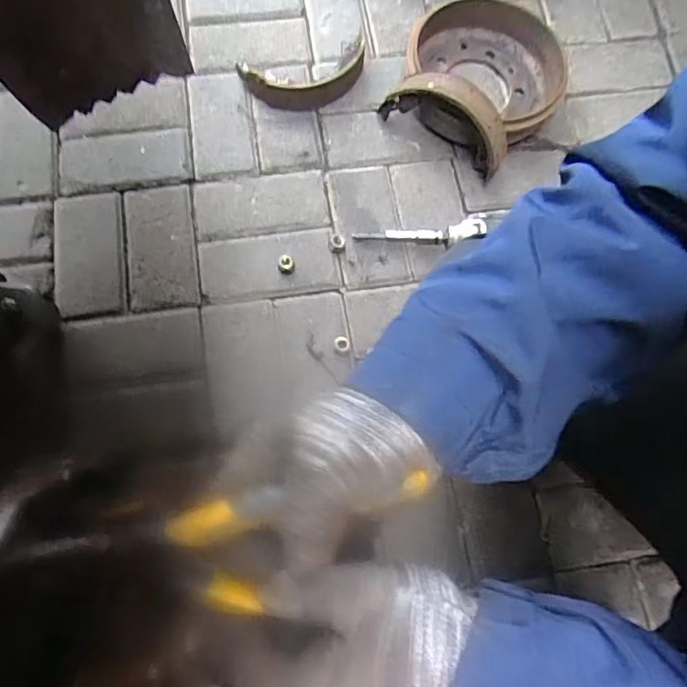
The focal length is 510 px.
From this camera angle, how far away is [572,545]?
2.160 ft

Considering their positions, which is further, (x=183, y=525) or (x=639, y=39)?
(x=639, y=39)

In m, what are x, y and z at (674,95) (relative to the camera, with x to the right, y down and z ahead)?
(0.161, -0.121, 0.268)

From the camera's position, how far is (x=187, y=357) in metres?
0.655

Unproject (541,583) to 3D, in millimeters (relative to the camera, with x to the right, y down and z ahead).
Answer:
(241, 296, 639)

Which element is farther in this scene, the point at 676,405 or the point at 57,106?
the point at 57,106

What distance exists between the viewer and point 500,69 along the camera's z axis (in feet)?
2.952

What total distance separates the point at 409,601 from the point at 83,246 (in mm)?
690

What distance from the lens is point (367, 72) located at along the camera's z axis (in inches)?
34.26

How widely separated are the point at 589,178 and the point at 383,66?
2.333 feet

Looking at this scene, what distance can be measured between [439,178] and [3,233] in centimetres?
65.0

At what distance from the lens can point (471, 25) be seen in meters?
0.878

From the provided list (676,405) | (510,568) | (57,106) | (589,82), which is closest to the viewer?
(676,405)

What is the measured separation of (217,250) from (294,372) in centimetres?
21.7

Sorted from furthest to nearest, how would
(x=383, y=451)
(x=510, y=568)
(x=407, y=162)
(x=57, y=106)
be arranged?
1. (x=407, y=162)
2. (x=510, y=568)
3. (x=57, y=106)
4. (x=383, y=451)

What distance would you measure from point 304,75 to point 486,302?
75.0 centimetres

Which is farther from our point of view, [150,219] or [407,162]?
[407,162]

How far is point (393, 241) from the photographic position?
2.445 feet

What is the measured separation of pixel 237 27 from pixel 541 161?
0.556 meters

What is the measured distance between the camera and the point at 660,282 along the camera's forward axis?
0.248m

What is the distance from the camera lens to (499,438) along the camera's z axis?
251mm

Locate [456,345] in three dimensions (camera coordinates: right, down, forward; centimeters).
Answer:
(5.2, 0.1, 24.5)

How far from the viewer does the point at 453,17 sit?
853 mm
